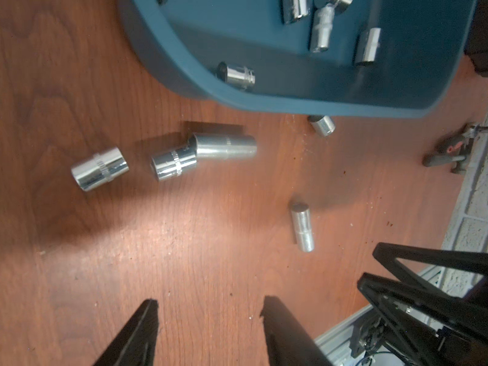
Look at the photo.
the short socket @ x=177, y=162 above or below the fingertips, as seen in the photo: above
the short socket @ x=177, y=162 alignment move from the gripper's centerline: left: 2.2 cm / up: 4.5 cm
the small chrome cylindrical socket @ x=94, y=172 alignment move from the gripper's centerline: left: 6.1 cm / up: 4.7 cm
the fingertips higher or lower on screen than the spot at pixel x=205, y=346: higher
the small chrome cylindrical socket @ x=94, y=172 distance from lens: 10.4 cm
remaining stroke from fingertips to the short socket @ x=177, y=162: 5.3 cm
